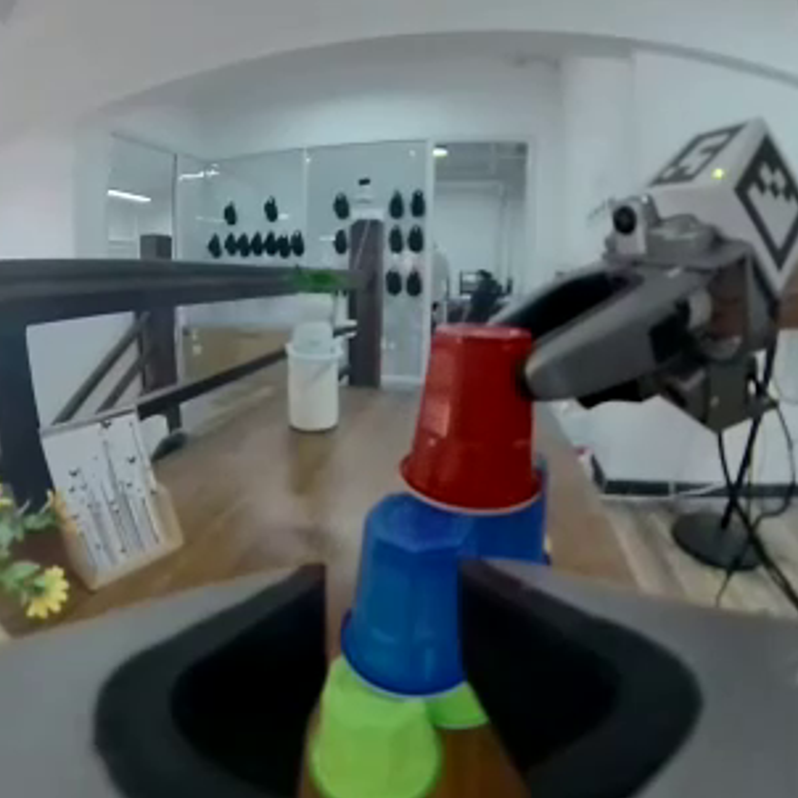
[request] the red cup at (x=471, y=461), width
Report lengths in cm.
[reply] 5 cm
[request] Please tell me how long the red cup at (x=471, y=461) is. Report lengths in cm.
[reply] 8 cm
